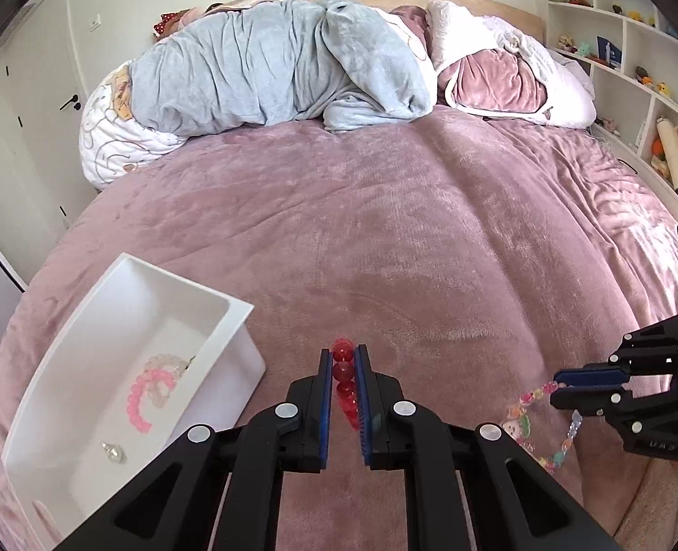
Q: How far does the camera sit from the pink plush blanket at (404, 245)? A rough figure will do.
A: around 30cm
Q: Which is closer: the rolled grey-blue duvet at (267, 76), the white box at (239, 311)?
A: the white box
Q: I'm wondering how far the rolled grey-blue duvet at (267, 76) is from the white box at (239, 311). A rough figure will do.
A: around 71cm
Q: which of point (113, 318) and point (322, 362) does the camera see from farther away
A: point (113, 318)
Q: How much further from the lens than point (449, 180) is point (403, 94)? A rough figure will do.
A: around 14cm
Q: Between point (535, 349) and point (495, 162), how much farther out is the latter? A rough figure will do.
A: around 19cm
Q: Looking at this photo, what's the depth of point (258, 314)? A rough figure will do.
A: around 28cm
